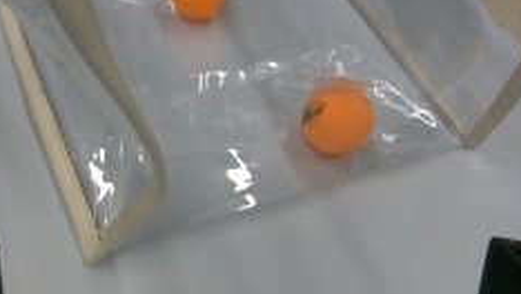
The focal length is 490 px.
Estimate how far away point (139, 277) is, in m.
0.25
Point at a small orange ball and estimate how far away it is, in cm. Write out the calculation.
Position in the image: (337, 112)
Endpoints: (338, 81), (338, 154)
Span in pixels = 154 − 81 = 73 px
Real span ≈ 4.3 cm
Distance = focal length × real span / span in pixels = 490 × 4.3 / 73 = 28.9 cm
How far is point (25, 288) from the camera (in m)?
0.24
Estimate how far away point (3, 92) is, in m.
0.29
